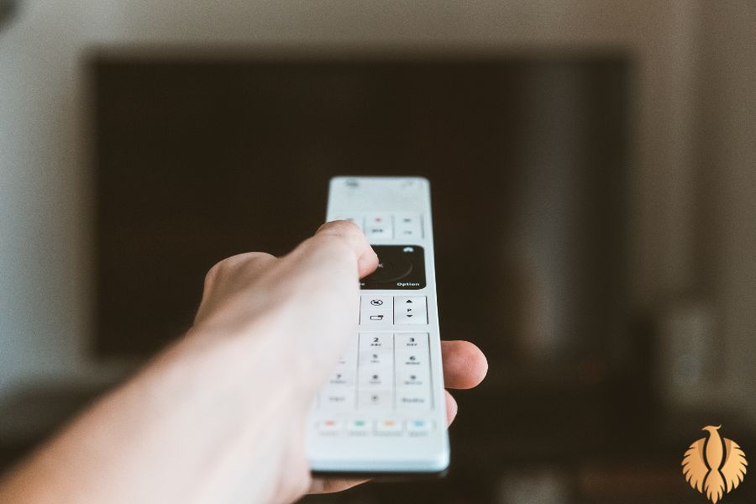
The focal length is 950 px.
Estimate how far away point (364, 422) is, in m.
0.332
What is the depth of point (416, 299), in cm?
38.4
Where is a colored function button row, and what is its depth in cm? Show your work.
Position in the image: (375, 427)
Endpoints: (315, 427), (433, 427)
Size in pixels = 433 - 315 = 118 px
Actual size ≈ 4.1 cm
Distance from the camera = focal length · actual size / size in pixels = 950 · 4.1 / 118 = 33.0 cm
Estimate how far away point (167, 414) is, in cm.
28.7
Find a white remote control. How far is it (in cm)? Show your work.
Position in the image: (387, 343)
Endpoints: (380, 474), (395, 179)
Size in pixels = √((395 - 380)² + (474 - 179)²) = 295 px
Actual size ≈ 11.0 cm
Distance from the camera = focal length · actual size / size in pixels = 950 · 11.0 / 295 = 35.4 cm
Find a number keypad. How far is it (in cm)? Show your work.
Position in the image: (380, 375)
Endpoints: (319, 396), (428, 358)
Size in pixels = √((428 - 319)² + (396 - 358)²) = 115 px
Actual size ≈ 4.3 cm
Distance from the camera = focal length · actual size / size in pixels = 950 · 4.3 / 115 = 35.5 cm
